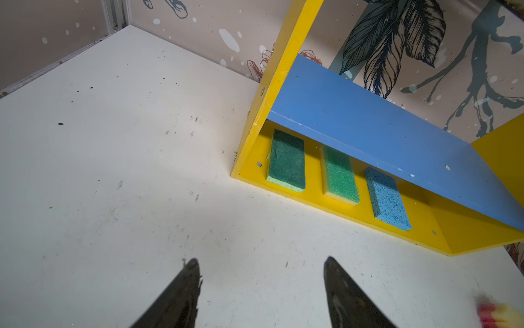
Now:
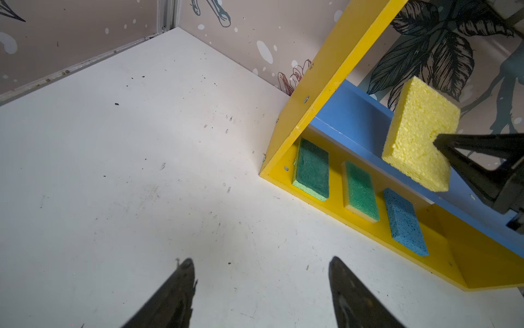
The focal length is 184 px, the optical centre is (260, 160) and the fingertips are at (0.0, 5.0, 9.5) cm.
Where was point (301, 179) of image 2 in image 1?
[275, 174]
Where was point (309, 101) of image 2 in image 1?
[263, 94]
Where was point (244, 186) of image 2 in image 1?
[214, 190]
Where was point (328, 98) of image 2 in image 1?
[278, 89]
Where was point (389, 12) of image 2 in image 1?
out of view
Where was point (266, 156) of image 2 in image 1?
[237, 154]
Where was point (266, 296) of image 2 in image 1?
[243, 302]
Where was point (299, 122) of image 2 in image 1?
[256, 118]
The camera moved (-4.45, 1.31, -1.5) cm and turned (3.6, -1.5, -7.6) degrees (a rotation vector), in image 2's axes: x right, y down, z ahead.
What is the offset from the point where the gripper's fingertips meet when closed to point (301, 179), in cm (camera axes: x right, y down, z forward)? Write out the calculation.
In image 1: (275, 174)
Lens distortion: small
Without the rotation = (275, 174) rotated by (-3.6, 1.5, 7.6) degrees = (277, 188)
Shift in x = 277 - 301 = -24 px
Pixels from centre = 277 - 260 = 17 px
Depth = (focal length × move right - pixels from centre × move ahead) / shift = (184 × (-4.45) - 17 × (-1.5)) / (-24) = (-818.8 - (-25.5)) / (-24) = -793.3 / (-24) = 33.1 cm
Right of the camera = (x - centre x) × depth / focal length = (301 - 260) × 33.1 / 184 = 7.4 cm
Down from the camera = (y - centre y) × depth / focal length = (179 - 160) × 33.1 / 184 = 3.4 cm
Offset = (right, down, depth) - fingertips = (7.4, 3.4, 33.1) - (0.0, 5.0, 9.5) = (7.4, -1.6, 23.6) cm
Is that point where the fingertips would close? no
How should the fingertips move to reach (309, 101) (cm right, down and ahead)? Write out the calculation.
In image 1: (263, 94)
Lens distortion: small
Without the rotation = (263, 94) rotated by (-3.6, 1.5, 7.6) degrees = (275, 108)
Shift in x = 275 - 309 = -34 px
Pixels from centre = 275 - 260 = 15 px
Depth = (focal length × move right - pixels from centre × move ahead) / shift = (184 × (-4.45) - 15 × (-1.5)) / (-34) = (-818.8 - (-22.5)) / (-34) = -796.3 / (-34) = 23.4 cm
Right of the camera ≈ 6.1 cm
Down from the camera ≈ -7.0 cm
Offset = (right, down, depth) - fingertips = (6.1, -7.0, 23.4) - (0.0, 5.0, 9.5) = (6.1, -12.0, 13.9) cm
Is that point where the fingertips would close? no
